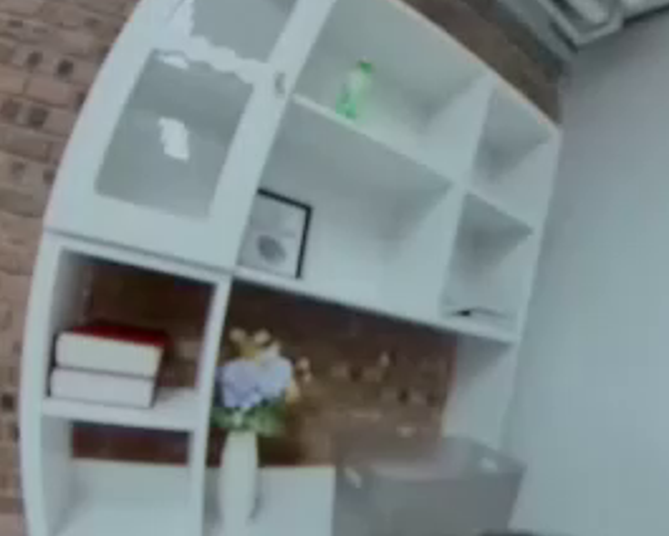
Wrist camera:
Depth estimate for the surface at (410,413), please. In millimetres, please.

1114 millimetres

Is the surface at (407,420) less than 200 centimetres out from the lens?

yes

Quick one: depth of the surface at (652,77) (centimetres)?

107.0 centimetres

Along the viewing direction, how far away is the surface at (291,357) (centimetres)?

101.0 centimetres

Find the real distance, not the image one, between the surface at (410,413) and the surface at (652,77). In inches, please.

60.5 inches

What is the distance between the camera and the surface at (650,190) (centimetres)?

95.6 centimetres

